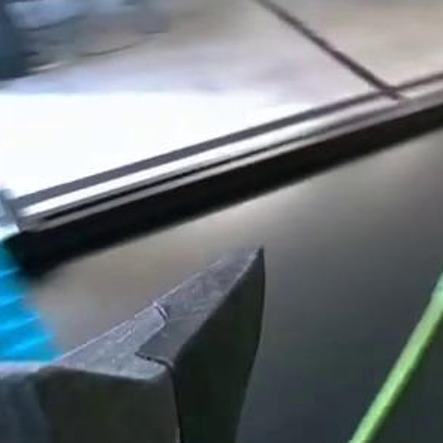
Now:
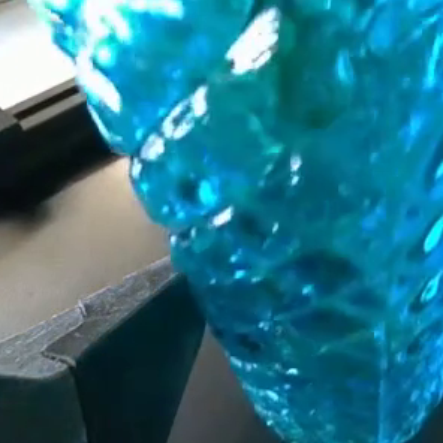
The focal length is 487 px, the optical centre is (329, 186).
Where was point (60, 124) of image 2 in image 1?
[65, 231]
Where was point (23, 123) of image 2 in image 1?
[43, 227]
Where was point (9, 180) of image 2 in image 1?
[27, 259]
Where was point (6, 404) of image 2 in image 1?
on the gripper
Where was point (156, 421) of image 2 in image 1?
on the gripper
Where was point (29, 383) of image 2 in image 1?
on the gripper
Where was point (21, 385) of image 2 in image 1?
on the gripper
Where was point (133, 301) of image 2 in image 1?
on the gripper
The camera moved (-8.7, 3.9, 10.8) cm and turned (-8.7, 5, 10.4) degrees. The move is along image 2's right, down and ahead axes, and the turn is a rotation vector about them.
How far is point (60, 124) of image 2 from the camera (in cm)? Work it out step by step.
In image 1: (65, 231)
Lens distortion: small
Corrected for the turn = (65, 231) rotated by (8.7, -5, -10.4) degrees = (17, 211)
Parallax in y = 211 - 124 = 87 px
Pixels from centre = 211 - 186 = 25 px
Depth = (focal length × move down - pixels from centre × move ahead) / parallax = (487 × 3.9 - 25 × 10.8) / 87 = (1899.3 - 270) / 87 = 1629.3 / 87 = 18.7 cm
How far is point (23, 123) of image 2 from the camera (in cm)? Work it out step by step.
In image 1: (43, 227)
Lens distortion: small
Corrected for the turn = (43, 227) rotated by (8.7, -5, -10.4) degrees = (-8, 211)
Parallax in y = 211 - 123 = 88 px
Pixels from centre = 211 - 186 = 25 px
Depth = (focal length × move down - pixels from centre × move ahead) / parallax = (487 × 3.9 - 25 × 10.8) / 88 = (1899.3 - 270) / 88 = 1629.3 / 88 = 18.5 cm
